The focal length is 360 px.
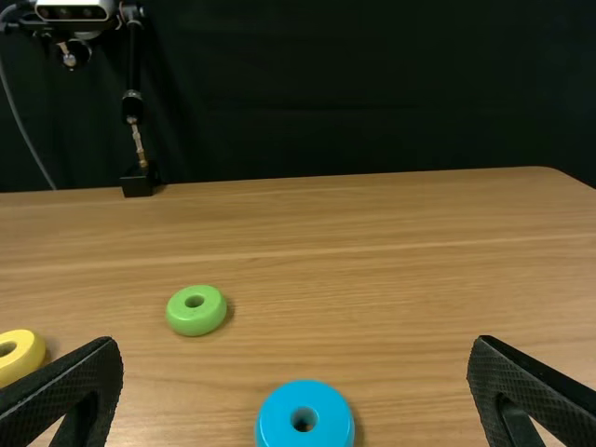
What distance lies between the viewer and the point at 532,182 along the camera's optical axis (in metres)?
0.57

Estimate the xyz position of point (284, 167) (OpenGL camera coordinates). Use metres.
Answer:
(-0.015, 0.118, -0.733)

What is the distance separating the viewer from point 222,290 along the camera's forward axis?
1.212 ft

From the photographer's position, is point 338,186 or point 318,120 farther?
point 318,120

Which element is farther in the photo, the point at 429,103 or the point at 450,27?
the point at 429,103

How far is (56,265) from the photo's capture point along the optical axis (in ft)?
1.38

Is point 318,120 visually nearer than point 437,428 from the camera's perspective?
No

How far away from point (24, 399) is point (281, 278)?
0.32 metres

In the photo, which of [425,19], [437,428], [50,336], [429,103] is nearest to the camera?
[437,428]

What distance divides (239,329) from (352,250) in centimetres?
16.6

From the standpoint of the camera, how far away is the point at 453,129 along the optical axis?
690 millimetres

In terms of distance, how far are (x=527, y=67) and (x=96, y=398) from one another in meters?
0.79

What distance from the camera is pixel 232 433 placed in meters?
0.24

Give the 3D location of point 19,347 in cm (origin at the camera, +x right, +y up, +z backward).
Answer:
(-21.7, -9.8, -28.4)

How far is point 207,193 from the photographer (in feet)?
1.92

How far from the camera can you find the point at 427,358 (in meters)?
0.29

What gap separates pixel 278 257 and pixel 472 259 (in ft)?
0.71

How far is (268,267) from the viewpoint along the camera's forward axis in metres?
0.40

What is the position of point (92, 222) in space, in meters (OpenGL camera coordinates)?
(-0.284, 0.005, -0.512)

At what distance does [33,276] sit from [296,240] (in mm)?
303

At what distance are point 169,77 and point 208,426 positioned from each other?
60.4 centimetres

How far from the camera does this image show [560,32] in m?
0.61

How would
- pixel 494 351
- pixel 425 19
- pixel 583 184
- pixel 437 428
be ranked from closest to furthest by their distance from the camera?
1. pixel 494 351
2. pixel 437 428
3. pixel 583 184
4. pixel 425 19
